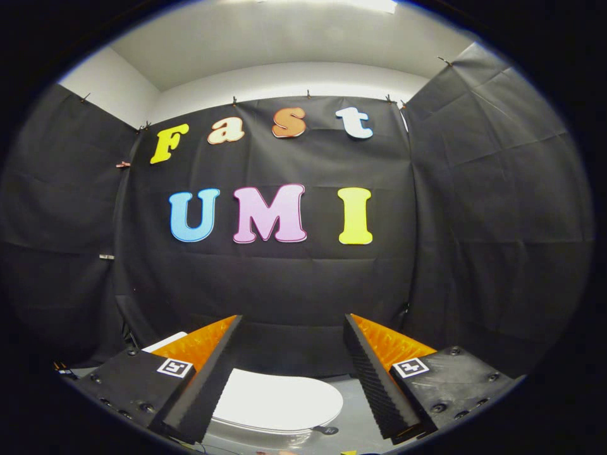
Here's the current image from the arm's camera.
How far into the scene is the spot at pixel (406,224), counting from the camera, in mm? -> 926
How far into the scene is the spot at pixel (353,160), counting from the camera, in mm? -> 997
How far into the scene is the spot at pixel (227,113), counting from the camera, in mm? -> 1121
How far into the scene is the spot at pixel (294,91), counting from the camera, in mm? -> 1166
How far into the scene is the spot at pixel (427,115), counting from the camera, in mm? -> 821
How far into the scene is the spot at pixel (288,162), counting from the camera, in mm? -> 1010
